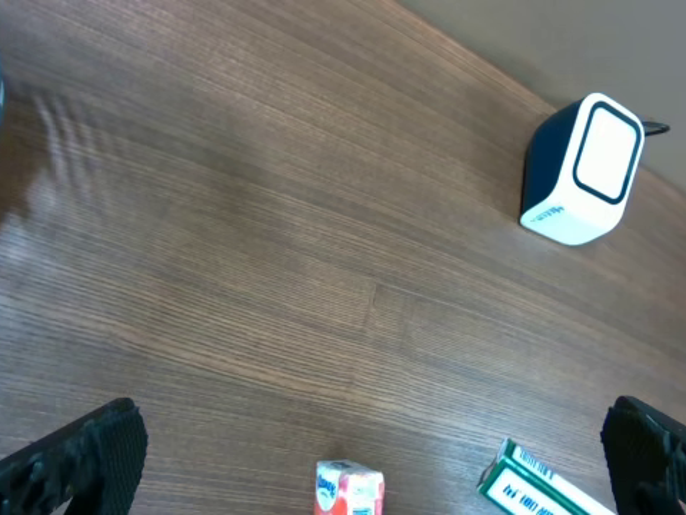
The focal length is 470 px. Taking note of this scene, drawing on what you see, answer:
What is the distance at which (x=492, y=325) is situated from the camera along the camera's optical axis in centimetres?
41.1

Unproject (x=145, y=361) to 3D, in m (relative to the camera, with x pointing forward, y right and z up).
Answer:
(0.295, -0.122, -0.064)

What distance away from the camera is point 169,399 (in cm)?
29.5

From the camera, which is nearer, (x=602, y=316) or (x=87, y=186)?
(x=87, y=186)

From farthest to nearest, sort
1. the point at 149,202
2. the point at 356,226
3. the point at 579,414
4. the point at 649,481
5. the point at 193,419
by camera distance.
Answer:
1. the point at 579,414
2. the point at 356,226
3. the point at 149,202
4. the point at 193,419
5. the point at 649,481

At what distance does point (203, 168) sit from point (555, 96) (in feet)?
1.322

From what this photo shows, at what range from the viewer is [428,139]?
429 millimetres

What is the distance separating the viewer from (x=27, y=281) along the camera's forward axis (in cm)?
28.1

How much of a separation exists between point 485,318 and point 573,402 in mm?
129

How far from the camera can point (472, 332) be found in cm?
40.0

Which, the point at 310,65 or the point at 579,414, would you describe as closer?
the point at 310,65

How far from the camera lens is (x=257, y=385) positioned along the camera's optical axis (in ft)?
1.045

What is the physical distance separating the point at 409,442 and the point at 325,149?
0.241m

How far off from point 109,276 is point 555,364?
38.5 cm

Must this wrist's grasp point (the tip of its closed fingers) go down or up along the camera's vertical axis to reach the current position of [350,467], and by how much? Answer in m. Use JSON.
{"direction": "down", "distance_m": 0.107}

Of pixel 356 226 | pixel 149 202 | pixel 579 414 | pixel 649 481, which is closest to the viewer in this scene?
pixel 649 481

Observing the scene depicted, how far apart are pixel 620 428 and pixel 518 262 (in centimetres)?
37.6

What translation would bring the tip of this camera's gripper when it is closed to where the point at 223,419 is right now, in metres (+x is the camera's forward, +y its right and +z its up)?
(0.210, -0.083, -0.071)

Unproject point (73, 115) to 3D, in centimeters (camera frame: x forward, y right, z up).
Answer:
(31.2, -17.4, 9.2)

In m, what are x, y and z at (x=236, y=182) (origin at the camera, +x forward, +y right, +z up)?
(0.346, -0.077, 0.055)

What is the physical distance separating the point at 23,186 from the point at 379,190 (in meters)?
0.246

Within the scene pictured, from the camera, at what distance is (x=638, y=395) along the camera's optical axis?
0.470 m

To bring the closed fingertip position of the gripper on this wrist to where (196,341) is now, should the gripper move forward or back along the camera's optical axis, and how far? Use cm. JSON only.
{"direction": "forward", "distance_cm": 21.5}

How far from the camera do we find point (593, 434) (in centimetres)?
43.1

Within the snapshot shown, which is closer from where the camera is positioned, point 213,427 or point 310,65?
point 213,427

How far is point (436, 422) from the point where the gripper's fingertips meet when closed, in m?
0.297

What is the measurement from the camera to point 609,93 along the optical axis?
0.491 meters
